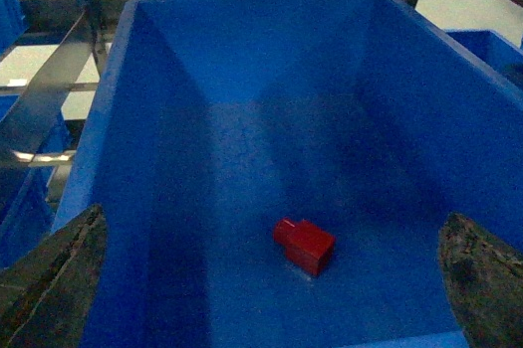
Q: Exceeds 0.98 inches in width: the red block at (306, 243)? (yes/no)
A: Yes
Q: Report the depth value at the red block at (306, 243). [inches] Roughly is fine. Leave out the unit.
A: 15
